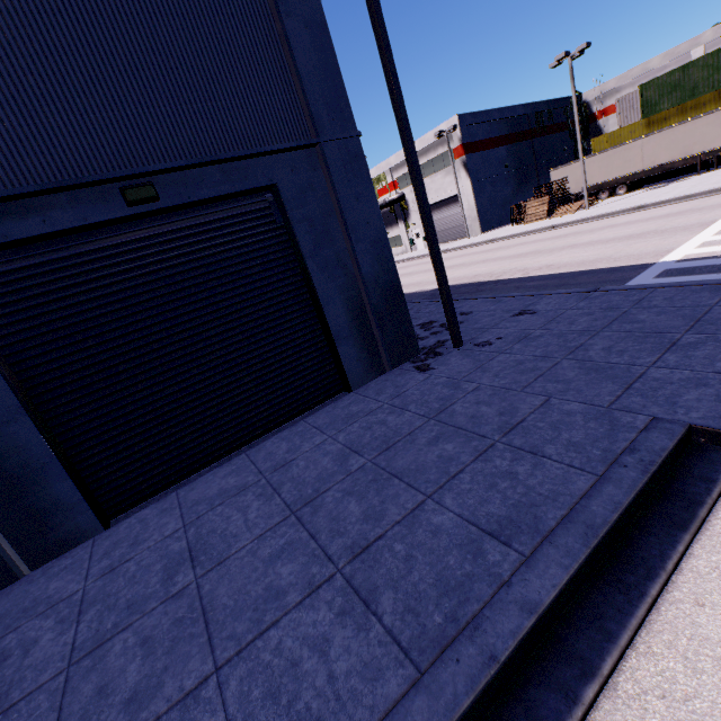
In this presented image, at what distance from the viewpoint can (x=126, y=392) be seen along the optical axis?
241 inches

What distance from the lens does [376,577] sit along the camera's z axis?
11.1 feet

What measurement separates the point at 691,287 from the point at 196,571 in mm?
9987

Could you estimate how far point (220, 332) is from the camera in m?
6.82

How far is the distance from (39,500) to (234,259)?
4897 mm

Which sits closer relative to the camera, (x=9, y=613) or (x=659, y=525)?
(x=659, y=525)

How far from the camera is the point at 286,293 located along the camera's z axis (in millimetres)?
7422

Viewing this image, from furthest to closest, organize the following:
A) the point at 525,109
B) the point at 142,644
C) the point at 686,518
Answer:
the point at 525,109 > the point at 142,644 > the point at 686,518

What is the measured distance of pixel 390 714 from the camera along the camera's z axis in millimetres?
2361

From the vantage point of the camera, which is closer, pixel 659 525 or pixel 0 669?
pixel 659 525

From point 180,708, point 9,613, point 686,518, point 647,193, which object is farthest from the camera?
point 647,193

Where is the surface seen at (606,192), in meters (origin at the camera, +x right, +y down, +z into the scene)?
(19.84, -13.58, 29.06)

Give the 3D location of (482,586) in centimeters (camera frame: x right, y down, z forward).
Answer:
(101, 187, 298)

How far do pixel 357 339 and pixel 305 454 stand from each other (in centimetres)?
301

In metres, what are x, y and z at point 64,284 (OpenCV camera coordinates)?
(-4.57, -1.17, 5.57)

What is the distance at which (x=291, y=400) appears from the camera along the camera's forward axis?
25.3 feet

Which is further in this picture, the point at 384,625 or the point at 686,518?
the point at 686,518

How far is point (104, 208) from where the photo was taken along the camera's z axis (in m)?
5.46

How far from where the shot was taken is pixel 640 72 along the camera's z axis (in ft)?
125

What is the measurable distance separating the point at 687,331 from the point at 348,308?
5.90 m

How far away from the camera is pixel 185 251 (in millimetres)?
6383

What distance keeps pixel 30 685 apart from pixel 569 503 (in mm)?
5475

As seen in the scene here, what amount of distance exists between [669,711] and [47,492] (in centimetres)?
735
